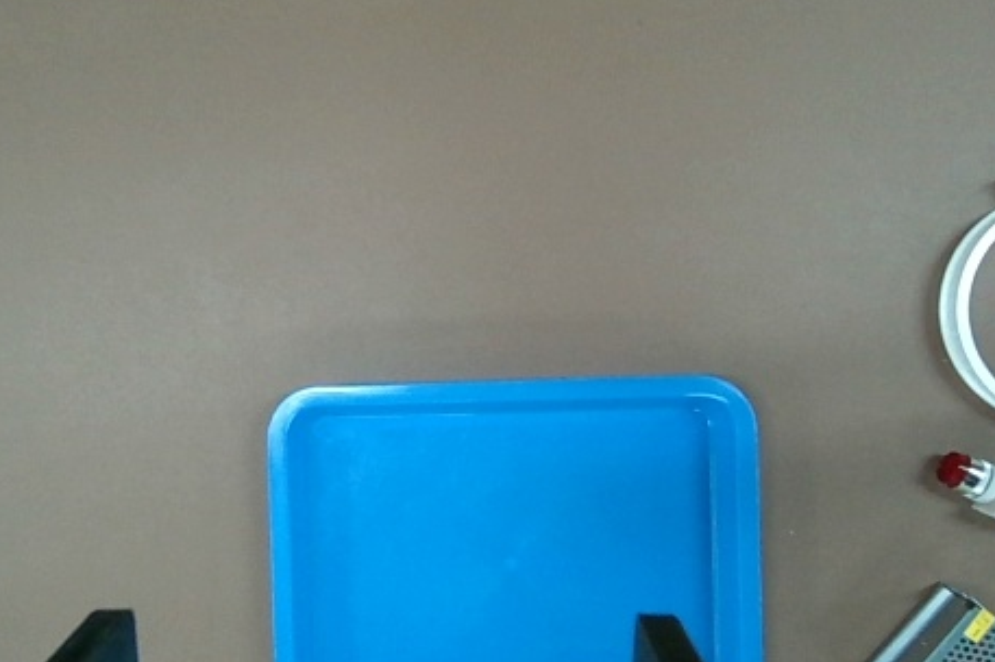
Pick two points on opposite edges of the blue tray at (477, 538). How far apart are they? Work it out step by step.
Actual span: about 33.0 cm
Edge pixels: (272, 581), (757, 567)
Span in pixels = sqrt((757 - 272)^2 + (581 - 567)^2) = 485 px
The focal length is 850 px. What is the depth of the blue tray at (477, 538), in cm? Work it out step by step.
Depth = focal length * actual span / span in pixels = 850 * 33.0 / 485 = 57.8 cm
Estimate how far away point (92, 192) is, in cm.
62.4
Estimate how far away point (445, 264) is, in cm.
60.9
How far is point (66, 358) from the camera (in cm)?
62.4
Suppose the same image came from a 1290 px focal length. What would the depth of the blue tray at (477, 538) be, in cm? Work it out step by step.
Depth = focal length * actual span / span in pixels = 1290 * 33.0 / 485 = 87.8 cm
